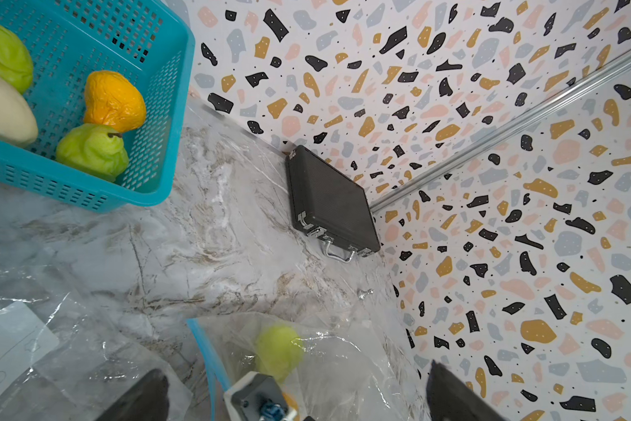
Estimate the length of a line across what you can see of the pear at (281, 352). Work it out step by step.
True span ≈ 7.8 cm
Edge pixels: (257, 338), (299, 362)
Span in pixels = sqrt((299 - 257)^2 + (362 - 338)^2) = 48 px
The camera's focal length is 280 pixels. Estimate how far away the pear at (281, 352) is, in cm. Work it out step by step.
Distance = focal length * true span / span in pixels = 280 * 7.8 / 48 = 45.5 cm
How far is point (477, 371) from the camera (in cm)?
74.2
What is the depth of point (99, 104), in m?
0.36
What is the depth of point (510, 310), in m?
0.73
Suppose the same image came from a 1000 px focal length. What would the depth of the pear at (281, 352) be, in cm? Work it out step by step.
Distance = focal length * true span / span in pixels = 1000 * 7.8 / 48 = 162.5 cm
